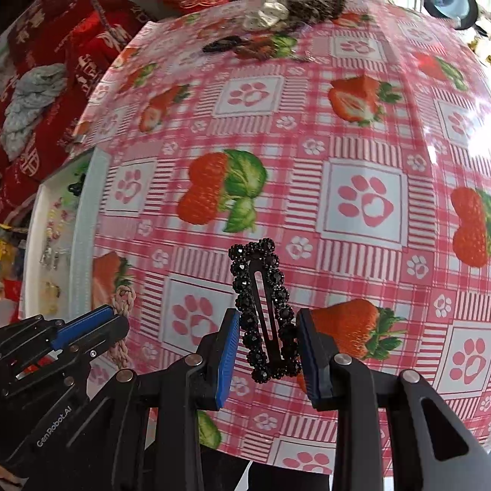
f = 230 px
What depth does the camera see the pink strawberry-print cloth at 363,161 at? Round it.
18 centimeters, roughly.
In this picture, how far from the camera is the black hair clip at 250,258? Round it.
The depth is 13 centimeters.
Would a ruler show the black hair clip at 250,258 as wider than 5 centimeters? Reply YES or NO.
NO.
